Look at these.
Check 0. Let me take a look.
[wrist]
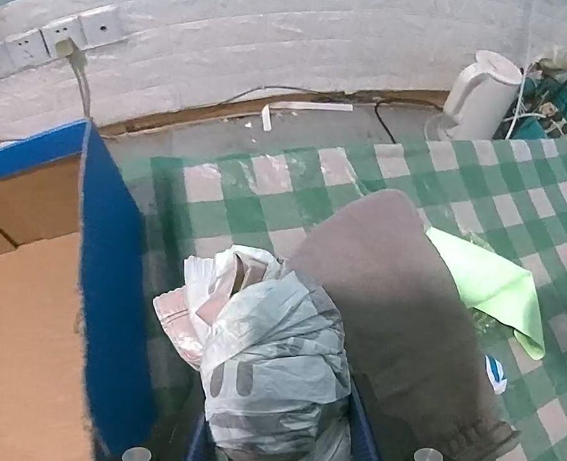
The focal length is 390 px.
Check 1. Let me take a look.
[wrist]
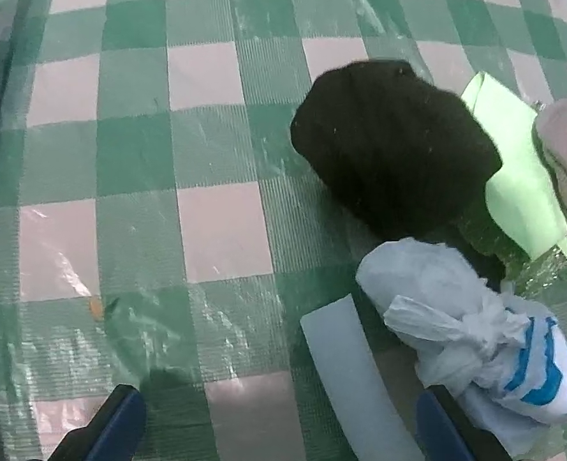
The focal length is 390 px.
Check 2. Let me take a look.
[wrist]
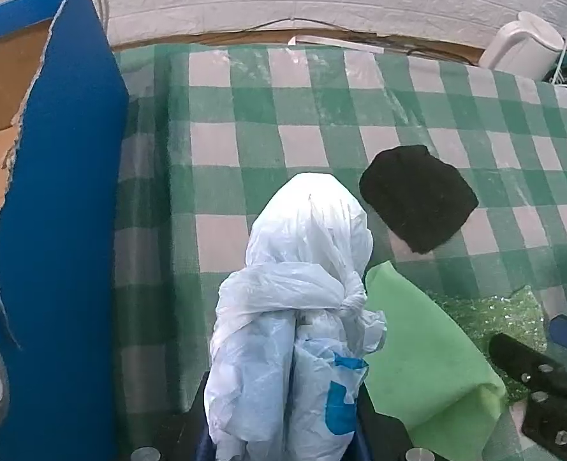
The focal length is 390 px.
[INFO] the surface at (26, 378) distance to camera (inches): 4
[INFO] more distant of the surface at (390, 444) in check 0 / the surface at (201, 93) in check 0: surface at (201, 93) in check 0
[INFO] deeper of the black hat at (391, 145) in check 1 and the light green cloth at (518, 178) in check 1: light green cloth
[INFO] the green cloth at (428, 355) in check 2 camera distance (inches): 7
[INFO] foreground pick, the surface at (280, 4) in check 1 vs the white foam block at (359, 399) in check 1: white foam block at (359, 399) in check 1
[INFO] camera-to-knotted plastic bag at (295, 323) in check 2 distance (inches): 4
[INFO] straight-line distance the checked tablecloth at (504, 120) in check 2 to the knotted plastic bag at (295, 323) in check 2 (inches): 12
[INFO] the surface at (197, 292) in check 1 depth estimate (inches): 5
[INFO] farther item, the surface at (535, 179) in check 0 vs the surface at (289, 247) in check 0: surface at (535, 179) in check 0
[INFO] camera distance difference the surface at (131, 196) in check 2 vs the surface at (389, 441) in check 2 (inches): 6
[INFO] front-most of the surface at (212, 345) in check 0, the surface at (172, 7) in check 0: surface at (212, 345) in check 0
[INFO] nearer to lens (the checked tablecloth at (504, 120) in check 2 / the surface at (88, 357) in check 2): surface at (88, 357) in check 2
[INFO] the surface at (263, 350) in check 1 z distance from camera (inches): 5
